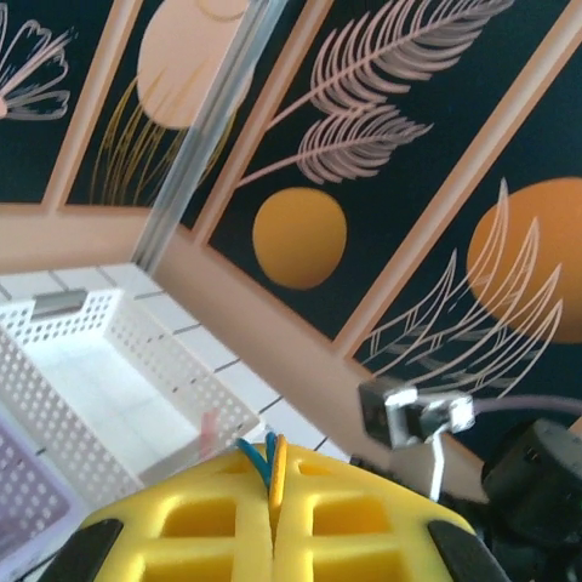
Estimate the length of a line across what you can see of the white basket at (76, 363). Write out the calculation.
Physical size ≈ 21.9 cm
Edge pixels: (38, 442), (170, 332)
Apparent size = sqrt((170 - 38)^2 + (442 - 332)^2) = 172 px
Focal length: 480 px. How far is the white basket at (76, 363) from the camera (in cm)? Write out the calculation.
Distance = focal length * physical size / apparent size = 480 * 21.9 / 172 = 61.1 cm
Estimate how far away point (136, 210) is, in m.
0.894
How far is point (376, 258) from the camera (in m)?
0.784
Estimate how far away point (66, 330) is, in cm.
63.9
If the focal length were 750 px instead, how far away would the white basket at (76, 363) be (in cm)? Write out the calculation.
Distance = focal length * physical size / apparent size = 750 * 21.9 / 172 = 95.5 cm
